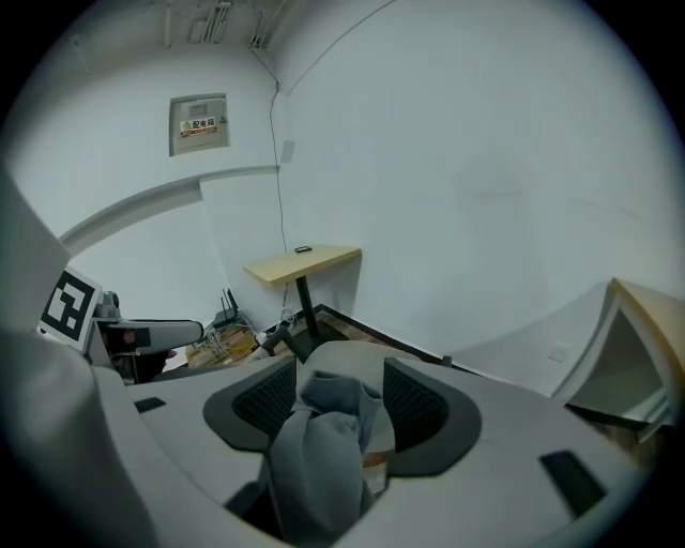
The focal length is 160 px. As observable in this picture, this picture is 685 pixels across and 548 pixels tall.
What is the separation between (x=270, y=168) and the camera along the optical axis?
1.049m

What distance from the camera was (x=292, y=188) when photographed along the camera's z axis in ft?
3.899

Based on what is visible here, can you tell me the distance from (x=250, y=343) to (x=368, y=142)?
1433 millimetres

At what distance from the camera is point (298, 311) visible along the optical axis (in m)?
1.479

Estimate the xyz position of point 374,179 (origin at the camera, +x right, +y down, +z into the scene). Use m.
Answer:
(0.151, -0.462, 0.698)

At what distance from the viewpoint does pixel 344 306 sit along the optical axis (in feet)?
4.194

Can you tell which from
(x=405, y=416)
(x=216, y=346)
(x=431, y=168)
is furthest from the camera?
(x=216, y=346)

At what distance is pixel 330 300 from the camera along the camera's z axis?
4.598 feet

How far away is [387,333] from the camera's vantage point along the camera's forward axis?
1028mm

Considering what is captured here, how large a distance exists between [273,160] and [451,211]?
4.060 feet

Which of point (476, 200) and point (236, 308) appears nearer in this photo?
point (476, 200)

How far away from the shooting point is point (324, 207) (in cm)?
101.8

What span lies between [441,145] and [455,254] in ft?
1.370

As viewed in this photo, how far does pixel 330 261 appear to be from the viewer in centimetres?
80.1

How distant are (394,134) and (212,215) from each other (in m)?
1.184

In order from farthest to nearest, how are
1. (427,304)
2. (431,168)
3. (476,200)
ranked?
(427,304) → (431,168) → (476,200)

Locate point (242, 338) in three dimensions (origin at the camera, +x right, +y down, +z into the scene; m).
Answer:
(-0.716, 0.451, 1.005)

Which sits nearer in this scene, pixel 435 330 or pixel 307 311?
pixel 435 330

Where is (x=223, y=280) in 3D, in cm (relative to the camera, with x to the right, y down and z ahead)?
(-91.1, 4.0, 106.9)

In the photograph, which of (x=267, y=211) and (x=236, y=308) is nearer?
(x=236, y=308)

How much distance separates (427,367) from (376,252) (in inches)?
32.36

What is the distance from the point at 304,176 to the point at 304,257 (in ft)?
2.041

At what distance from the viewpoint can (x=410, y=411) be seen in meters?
0.065
